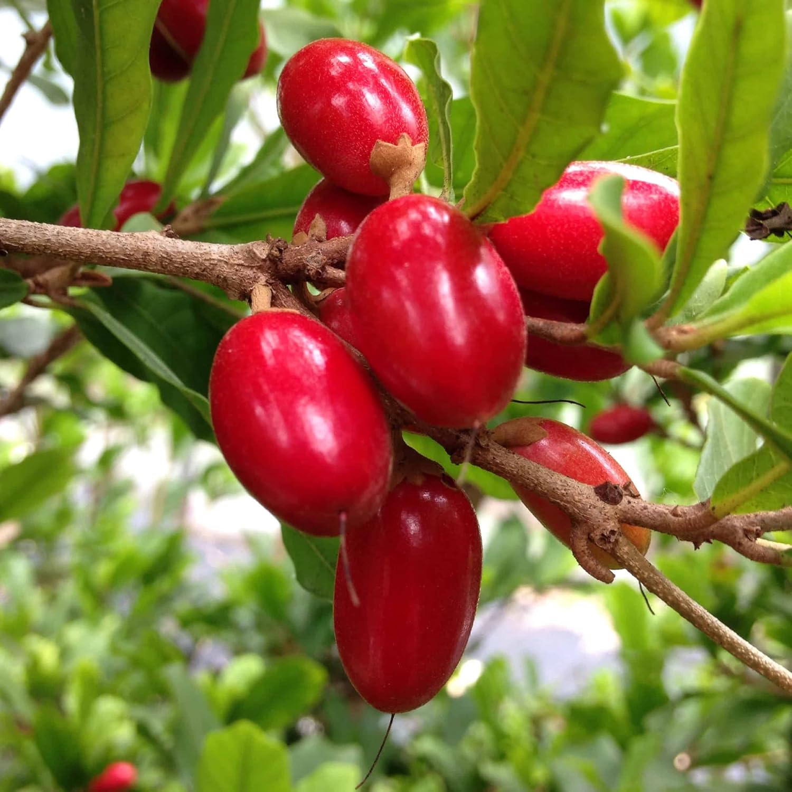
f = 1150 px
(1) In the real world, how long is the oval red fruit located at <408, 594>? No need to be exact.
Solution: My estimate is 23 mm.
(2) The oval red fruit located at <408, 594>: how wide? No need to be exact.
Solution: I'd say 14 mm.
